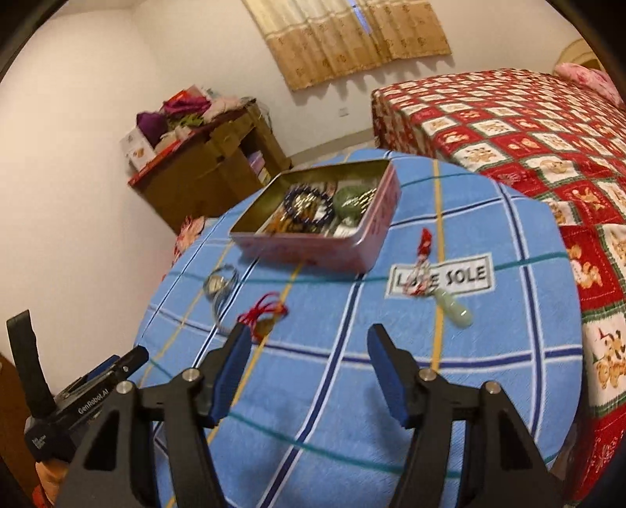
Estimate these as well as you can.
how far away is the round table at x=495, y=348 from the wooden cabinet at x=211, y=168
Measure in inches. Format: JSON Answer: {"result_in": 50.5}
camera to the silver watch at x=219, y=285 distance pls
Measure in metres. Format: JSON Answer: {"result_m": 0.307}
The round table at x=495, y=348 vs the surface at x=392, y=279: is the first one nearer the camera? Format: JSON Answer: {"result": true}
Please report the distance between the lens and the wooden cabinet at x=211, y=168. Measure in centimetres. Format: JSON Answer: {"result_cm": 109.6}
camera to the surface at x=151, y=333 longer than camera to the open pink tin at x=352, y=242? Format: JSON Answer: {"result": true}
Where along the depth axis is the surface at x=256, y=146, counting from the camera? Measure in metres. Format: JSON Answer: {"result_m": 1.734}
